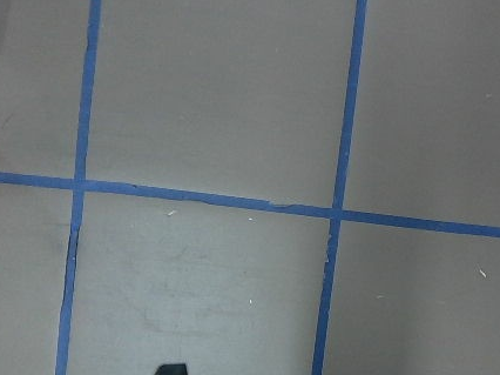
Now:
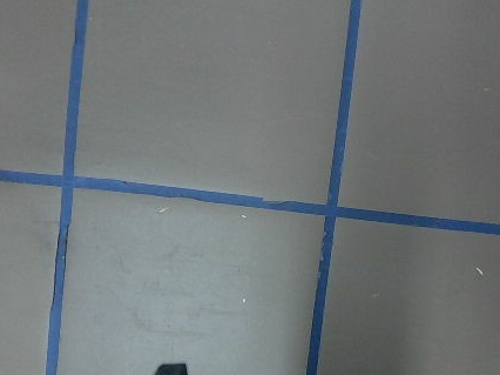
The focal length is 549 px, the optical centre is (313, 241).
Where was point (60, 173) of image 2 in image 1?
[71, 176]
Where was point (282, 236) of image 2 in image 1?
[288, 239]
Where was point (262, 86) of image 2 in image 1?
[269, 92]
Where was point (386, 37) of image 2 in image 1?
[390, 44]
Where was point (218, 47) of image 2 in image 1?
[226, 54]
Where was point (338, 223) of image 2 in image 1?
[343, 226]
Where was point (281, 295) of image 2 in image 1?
[286, 296]
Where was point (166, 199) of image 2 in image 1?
[174, 202]
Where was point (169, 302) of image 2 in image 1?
[177, 303]
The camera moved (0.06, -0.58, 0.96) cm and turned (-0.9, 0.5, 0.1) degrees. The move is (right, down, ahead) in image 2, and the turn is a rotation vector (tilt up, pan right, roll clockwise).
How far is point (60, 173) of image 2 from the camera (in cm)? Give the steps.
In image 1: (71, 176)
Lens distortion: small
With the camera's turn undone = (71, 176) rotated by (0.9, -0.5, -0.1) degrees = (65, 167)
Shift in y = 167 - 173 = -6 px, too small to triangulate
Estimated depth ~ 49.4 cm
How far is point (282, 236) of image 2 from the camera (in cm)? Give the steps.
In image 1: (288, 239)
Lens distortion: small
With the camera's turn undone = (288, 239) rotated by (0.9, -0.5, -0.1) degrees = (283, 230)
Shift in y = 230 - 236 = -6 px, too small to triangulate
Estimated depth ~ 50.8 cm
